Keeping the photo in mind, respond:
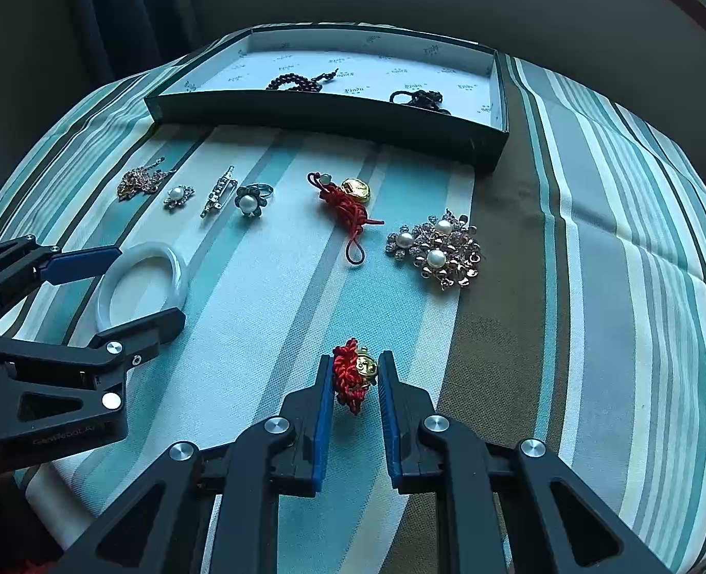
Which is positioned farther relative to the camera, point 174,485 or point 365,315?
point 365,315

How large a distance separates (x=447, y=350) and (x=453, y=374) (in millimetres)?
12

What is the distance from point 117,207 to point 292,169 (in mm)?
151

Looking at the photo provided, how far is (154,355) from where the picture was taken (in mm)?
119

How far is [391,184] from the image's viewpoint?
0.19 m

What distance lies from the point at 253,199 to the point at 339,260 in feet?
0.21

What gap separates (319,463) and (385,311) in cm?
9.1

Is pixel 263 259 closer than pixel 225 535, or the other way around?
pixel 225 535

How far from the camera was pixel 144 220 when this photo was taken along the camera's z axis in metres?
0.19

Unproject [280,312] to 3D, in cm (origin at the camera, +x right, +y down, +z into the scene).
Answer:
(-3.6, 1.3, 15.2)

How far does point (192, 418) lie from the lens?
12.6 centimetres

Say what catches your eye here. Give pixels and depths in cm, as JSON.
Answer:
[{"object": "small red knotted charm", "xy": [351, 377], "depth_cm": 11.5}]

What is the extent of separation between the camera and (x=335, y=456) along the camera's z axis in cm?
11.9

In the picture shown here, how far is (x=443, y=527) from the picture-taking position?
4.9cm

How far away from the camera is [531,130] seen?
0.23 metres

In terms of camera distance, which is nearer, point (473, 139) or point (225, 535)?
point (225, 535)

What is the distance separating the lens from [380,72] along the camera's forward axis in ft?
0.91

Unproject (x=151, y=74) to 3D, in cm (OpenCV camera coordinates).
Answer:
(-32.9, -34.4, 34.5)
